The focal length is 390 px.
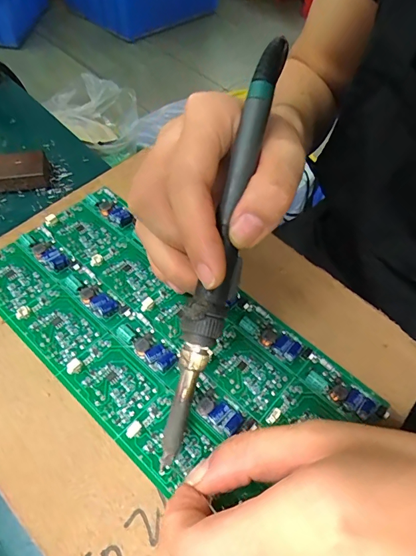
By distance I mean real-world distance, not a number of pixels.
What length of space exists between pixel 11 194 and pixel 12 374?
0.524 feet

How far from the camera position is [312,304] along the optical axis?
247 mm

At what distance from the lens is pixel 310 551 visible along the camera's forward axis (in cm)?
10.4

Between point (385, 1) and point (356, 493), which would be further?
point (385, 1)

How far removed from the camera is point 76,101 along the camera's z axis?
0.844 meters

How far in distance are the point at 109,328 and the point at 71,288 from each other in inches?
1.34

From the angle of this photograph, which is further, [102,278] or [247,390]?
[102,278]

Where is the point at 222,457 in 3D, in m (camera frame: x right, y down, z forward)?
(0.006, 0.070, 0.151)

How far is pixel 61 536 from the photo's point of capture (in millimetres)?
169

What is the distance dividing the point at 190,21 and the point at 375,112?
2.373m

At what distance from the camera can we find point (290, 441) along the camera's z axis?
14.6 cm

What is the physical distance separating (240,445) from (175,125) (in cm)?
14.6

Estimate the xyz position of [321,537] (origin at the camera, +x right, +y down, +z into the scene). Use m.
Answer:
(0.030, 0.070, 0.104)

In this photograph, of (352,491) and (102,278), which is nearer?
(352,491)

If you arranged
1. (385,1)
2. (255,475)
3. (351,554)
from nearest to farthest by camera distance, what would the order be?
(351,554) → (255,475) → (385,1)

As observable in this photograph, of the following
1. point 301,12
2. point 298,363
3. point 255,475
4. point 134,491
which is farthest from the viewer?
point 301,12

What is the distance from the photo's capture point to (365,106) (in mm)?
256

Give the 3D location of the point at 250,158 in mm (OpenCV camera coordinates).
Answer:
(19, -54, 173)

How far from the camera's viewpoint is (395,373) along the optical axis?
221 mm

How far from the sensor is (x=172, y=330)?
0.698 feet

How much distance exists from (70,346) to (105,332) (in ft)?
0.064

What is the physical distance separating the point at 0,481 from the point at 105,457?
48mm

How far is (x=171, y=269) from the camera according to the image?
0.185m
